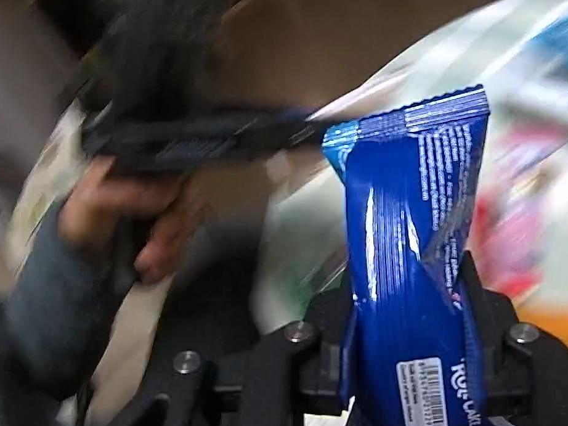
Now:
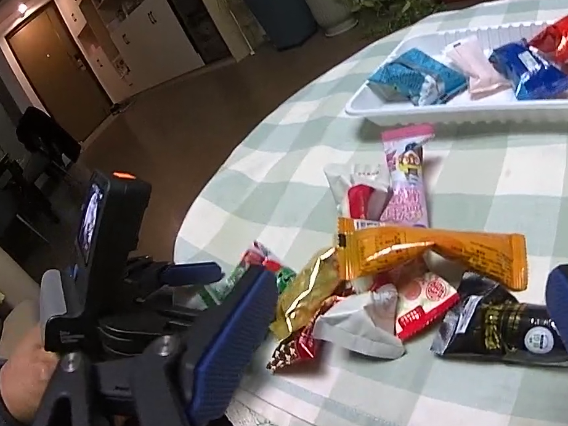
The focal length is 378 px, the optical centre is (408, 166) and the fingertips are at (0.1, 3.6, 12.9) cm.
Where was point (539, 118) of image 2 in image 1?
out of view
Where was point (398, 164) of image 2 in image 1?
[520, 179]
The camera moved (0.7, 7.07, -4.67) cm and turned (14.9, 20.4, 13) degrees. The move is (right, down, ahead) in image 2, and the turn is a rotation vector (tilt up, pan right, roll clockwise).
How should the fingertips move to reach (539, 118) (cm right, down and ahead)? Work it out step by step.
Match in image 1: out of view, so can't triangulate
Estimated depth ≈ 32.1 cm
Right of the camera ≈ 11.6 cm
Down from the camera ≈ -4.3 cm
Offset = (right, down, depth) - fingertips = (11.6, -4.3, 32.1) - (0.1, 3.6, 12.9) = (11.5, -7.9, 19.2) cm
Would the fingertips close on that exact spot? no
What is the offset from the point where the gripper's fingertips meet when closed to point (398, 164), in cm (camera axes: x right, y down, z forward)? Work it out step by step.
Match in image 1: (520, 179)
Lens distortion: small
Corrected for the turn = (520, 179) rotated by (-14.9, -20.4, -13) degrees = (396, 267)
Shift in y = 267 - 164 = 103 px
Pixels from centre = 267 - 166 = 101 px
Depth = (focal length × move down - pixels from centre × move ahead) / shift = (378 × 7.07 - 101 × (-4.67)) / 103 = (2672.46 - (-471.67)) / 103 = 3144.13 / 103 = 30.5 cm
Right of the camera = (x - centre x) × depth / focal length = (398 - 408) × 30.5 / 378 = -0.8 cm
Down from the camera = (y - centre y) × depth / focal length = (164 - 166) × 30.5 / 378 = -0.2 cm
Offset = (right, down, depth) - fingertips = (-0.8, -0.2, 30.5) - (0.1, 3.6, 12.9) = (-0.9, -3.8, 17.6) cm
Would the fingertips close on that exact spot? no
